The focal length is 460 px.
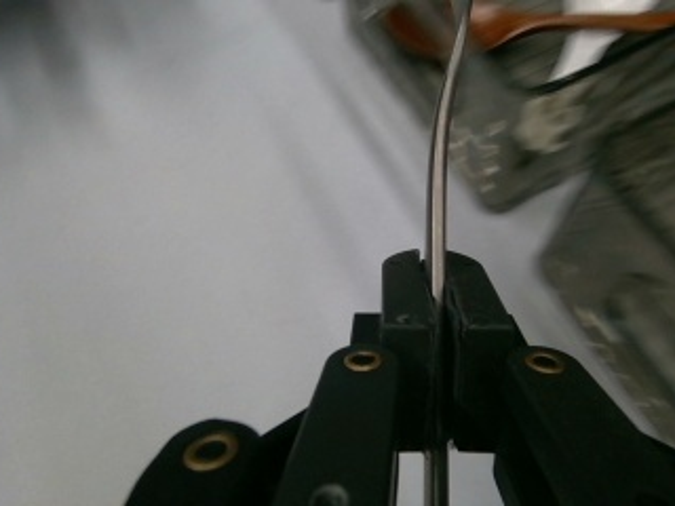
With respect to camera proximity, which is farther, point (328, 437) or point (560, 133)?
point (560, 133)

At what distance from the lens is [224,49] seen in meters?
0.270

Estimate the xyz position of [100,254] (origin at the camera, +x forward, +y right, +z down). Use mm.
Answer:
(224, -110, 0)

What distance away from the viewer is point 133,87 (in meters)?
0.268

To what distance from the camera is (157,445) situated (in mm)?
182

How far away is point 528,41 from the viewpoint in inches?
9.18

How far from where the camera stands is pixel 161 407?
0.617 feet

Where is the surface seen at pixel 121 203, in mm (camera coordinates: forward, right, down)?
(234, -105, -24)

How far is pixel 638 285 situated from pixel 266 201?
0.158 metres

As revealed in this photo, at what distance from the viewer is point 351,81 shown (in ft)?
0.801

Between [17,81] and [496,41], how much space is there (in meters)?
0.273

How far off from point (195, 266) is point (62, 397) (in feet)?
0.241

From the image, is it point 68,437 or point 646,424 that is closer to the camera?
point 646,424

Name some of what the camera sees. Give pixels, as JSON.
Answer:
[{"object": "metal utensil", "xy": [444, 159]}]

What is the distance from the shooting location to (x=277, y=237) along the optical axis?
8.33 inches

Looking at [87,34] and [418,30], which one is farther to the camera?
[87,34]

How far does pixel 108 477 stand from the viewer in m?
0.180

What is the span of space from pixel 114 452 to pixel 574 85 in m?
0.209
